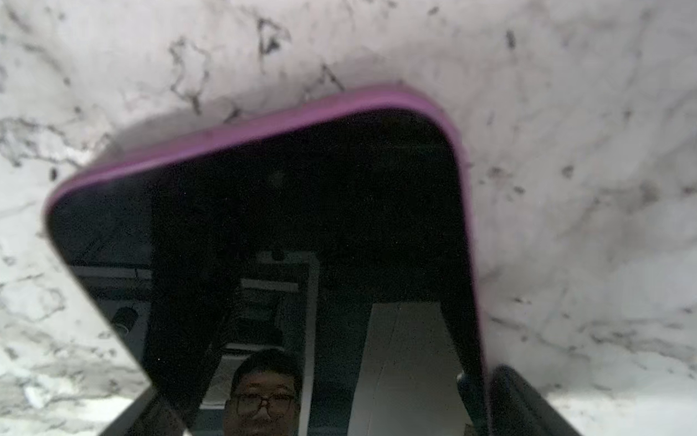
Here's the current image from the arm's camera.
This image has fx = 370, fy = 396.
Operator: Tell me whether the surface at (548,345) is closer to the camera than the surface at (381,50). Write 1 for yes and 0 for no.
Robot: 0
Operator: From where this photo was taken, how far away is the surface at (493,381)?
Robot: 8.5 cm
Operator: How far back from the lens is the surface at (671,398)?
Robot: 9.1 cm
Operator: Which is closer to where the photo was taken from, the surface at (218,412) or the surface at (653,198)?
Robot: The surface at (653,198)
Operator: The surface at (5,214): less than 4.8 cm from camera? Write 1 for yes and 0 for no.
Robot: 0
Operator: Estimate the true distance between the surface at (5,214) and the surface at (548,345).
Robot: 10.3 cm
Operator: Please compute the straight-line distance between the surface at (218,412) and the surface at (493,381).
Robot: 6.0 cm
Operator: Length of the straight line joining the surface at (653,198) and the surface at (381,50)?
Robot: 5.1 cm
